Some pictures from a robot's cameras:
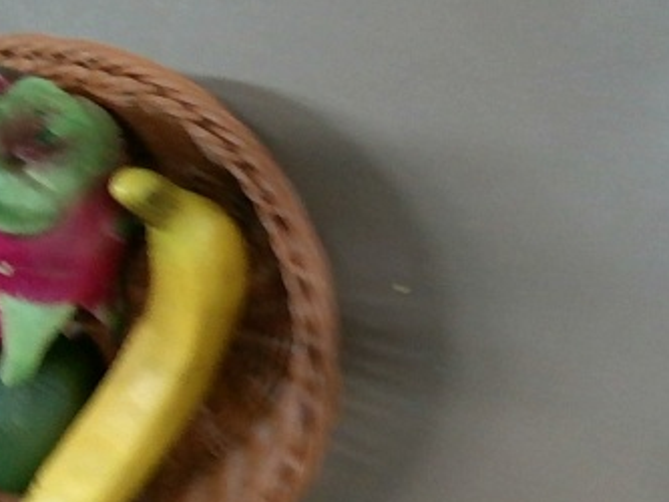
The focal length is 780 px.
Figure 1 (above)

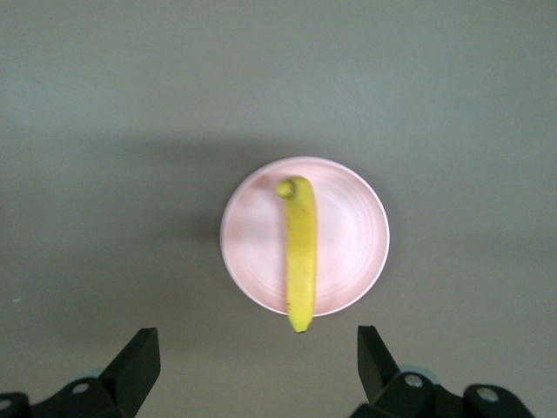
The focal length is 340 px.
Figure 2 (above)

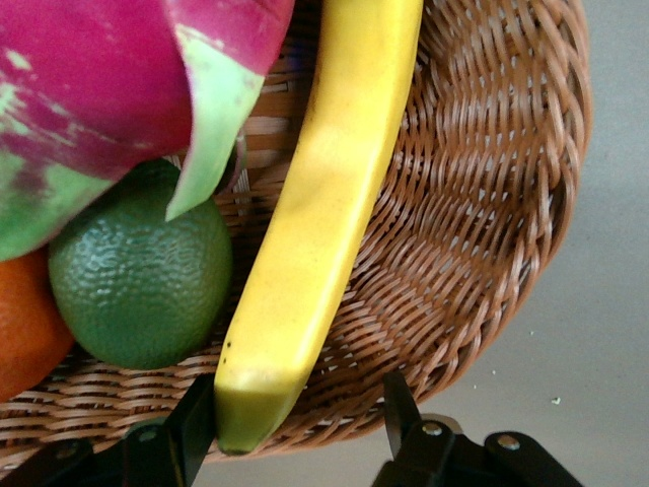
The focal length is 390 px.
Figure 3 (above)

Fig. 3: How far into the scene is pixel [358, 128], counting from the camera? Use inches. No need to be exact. 5 in
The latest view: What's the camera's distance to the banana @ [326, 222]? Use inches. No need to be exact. 5 in
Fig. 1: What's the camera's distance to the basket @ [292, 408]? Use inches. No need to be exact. 12 in
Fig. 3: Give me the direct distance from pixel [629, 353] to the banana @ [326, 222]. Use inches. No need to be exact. 9 in
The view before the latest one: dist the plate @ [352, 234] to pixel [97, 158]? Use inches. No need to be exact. 13 in
